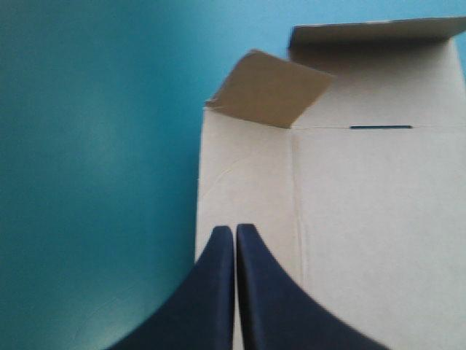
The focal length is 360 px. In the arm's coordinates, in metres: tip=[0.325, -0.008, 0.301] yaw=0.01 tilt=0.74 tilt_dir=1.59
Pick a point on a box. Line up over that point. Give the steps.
Box: at (357, 207)
Going straight down, the gripper lands at: (237, 282)
Error right in the image: about 0.115 m
Error up in the image: about 0.063 m
Image right, in the arm's axes = (cos(yaw), sin(yaw)) = (cos(0.01), sin(0.01)) = (1.000, 0.010)
Image up, in the arm's axes = (-sin(yaw), cos(yaw)) = (-0.010, 1.000)
Move = error right * image right + error up * image up = 0.115 * (1.000, 0.010) + 0.063 * (-0.010, 1.000) = (0.114, 0.064) m
Goal = tip + move = (0.325, -0.008) + (0.114, 0.064) = (0.439, 0.056) m
Length of the move = sqrt(0.114^2 + 0.064^2) = 0.131 m
Already lined up (within 0.02 m)? 0.131 >= 0.02, so no
